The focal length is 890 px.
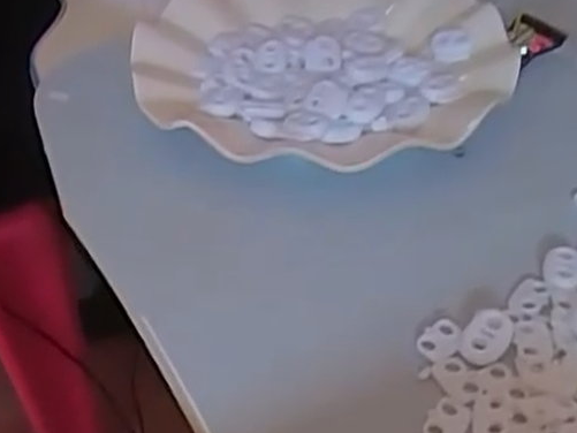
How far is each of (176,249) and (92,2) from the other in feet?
1.077

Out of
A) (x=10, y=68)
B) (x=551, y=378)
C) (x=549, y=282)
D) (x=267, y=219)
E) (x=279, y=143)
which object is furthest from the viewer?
(x=10, y=68)

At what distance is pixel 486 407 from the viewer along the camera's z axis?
11.47 inches

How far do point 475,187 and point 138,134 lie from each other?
6.23 inches

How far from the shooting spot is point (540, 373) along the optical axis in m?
0.300

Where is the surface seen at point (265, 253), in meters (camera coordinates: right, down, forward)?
(-0.012, 0.019, 0.456)

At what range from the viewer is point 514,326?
315 mm

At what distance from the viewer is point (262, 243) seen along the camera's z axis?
1.473 ft

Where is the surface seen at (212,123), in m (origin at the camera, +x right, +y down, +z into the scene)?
(-0.033, -0.041, 0.391)

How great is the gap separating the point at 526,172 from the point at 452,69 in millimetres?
60

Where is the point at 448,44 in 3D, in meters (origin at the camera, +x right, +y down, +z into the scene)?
(0.079, -0.085, 0.439)

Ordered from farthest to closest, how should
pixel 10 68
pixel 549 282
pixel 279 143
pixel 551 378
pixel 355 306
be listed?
pixel 10 68 > pixel 355 306 > pixel 279 143 > pixel 549 282 > pixel 551 378

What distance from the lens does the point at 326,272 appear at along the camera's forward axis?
1.512ft

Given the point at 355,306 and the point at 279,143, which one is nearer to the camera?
the point at 279,143

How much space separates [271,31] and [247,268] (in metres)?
0.126

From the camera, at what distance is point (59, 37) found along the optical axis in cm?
78.2

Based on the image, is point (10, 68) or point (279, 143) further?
point (10, 68)

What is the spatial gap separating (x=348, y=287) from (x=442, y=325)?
157 mm

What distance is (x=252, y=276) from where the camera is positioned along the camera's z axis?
48.0cm

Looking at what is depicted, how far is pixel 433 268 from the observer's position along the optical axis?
1.504 ft

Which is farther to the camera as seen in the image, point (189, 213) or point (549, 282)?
point (189, 213)

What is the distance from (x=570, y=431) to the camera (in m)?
0.281

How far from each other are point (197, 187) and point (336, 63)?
0.090 meters
